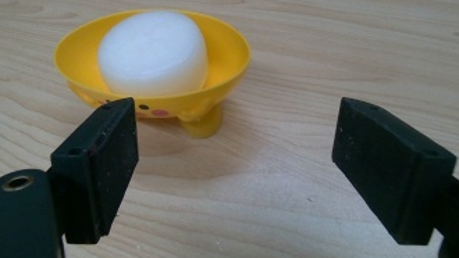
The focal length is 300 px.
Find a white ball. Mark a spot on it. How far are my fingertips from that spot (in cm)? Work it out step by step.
Where the fingertips would meet: pixel (234, 124), depth ≈ 11.2 cm
White ball: pixel (153, 54), depth ≈ 17.0 cm
Forward = object depth - fingertip depth = 17.0 - 11.2 = 5.8 cm
Right of the fingertips ≈ -4.1 cm
Down from the fingertips ≈ -3.6 cm
Total distance = √(forward² + right² + down²) = √(5.8² + (-4.1)² + (-3.6)²) = 8.0 cm
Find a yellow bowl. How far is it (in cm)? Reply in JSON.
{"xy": [194, 107], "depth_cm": 16.9}
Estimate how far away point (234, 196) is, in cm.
18.0
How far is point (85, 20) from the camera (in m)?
0.310
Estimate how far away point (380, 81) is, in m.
0.217
